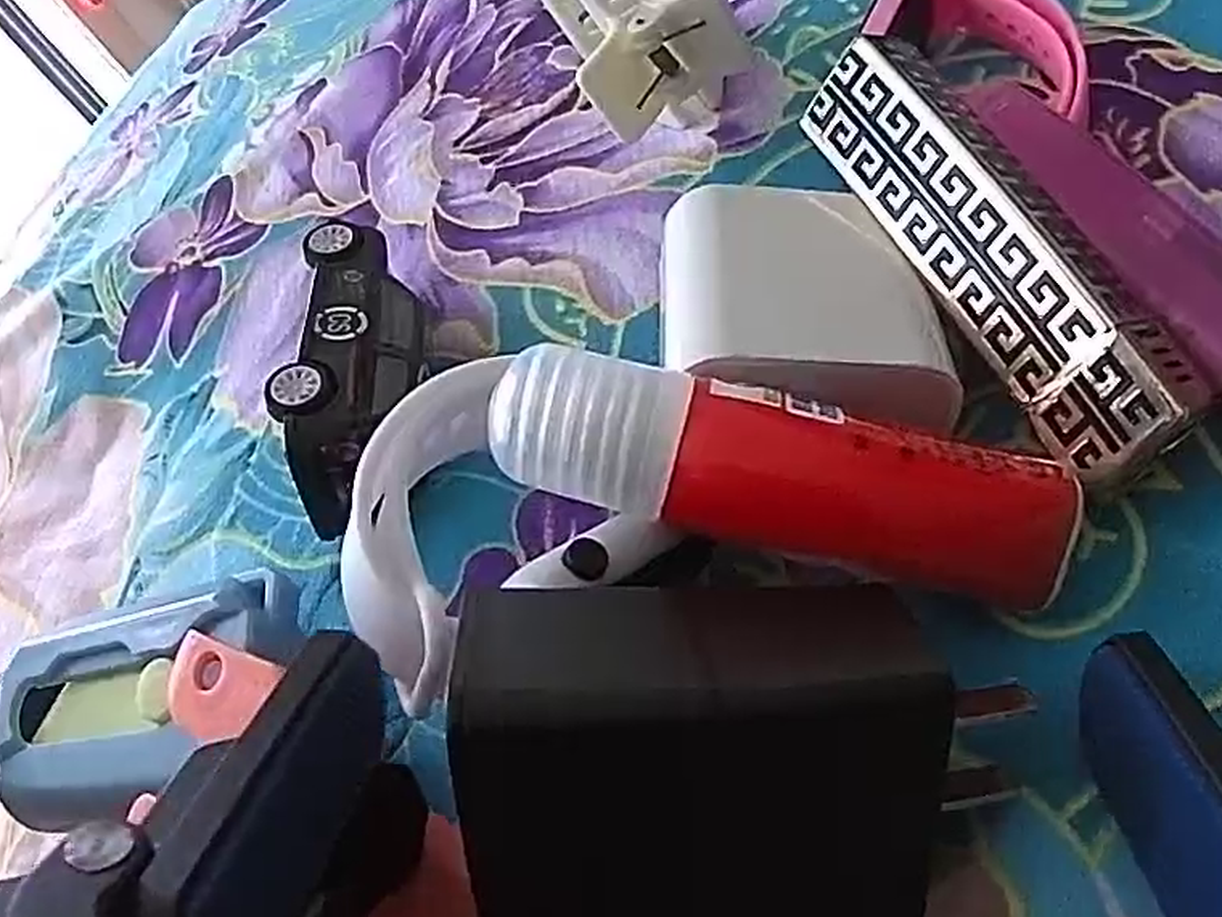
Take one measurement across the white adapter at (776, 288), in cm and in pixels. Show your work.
Real size ≈ 4.2 cm
Edges: (663, 263), (942, 325)
Apparent size = √((942 − 663)² + (325 − 263)²) = 286 px
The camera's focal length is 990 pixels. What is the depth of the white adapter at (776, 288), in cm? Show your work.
Distance from the camera = focal length × real size ÷ apparent size = 990 × 4.2 ÷ 286 = 14.5 cm
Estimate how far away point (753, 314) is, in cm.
13.6
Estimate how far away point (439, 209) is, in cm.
23.7
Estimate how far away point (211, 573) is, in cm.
19.4
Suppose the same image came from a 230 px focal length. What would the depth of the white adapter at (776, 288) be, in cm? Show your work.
Distance from the camera = focal length × real size ÷ apparent size = 230 × 4.2 ÷ 286 = 3.4 cm
